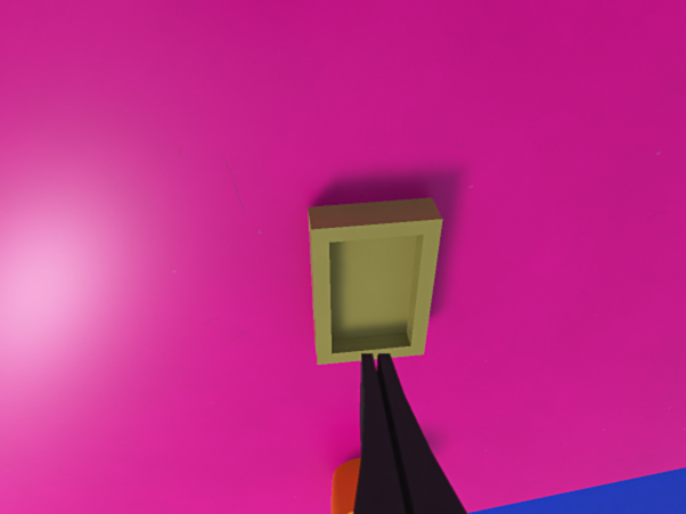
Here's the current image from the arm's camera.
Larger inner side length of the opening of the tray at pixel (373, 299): 2.7 inches
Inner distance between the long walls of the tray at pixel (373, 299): 1.5 inches
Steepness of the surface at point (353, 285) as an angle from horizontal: 0°
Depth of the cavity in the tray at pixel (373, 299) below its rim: 0.4 inches
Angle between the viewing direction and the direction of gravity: 40°
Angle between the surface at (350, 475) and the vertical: 10°
